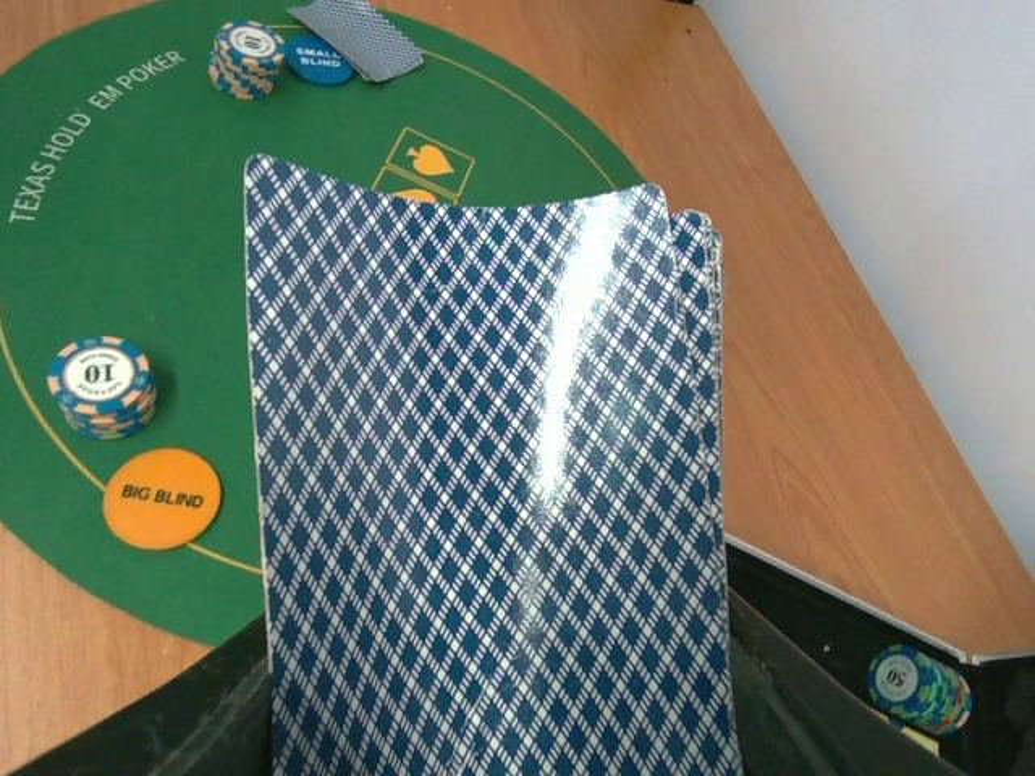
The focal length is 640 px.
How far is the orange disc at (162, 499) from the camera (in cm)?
31.4
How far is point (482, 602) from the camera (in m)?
0.072
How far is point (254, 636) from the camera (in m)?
0.072
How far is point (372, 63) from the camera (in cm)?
47.2
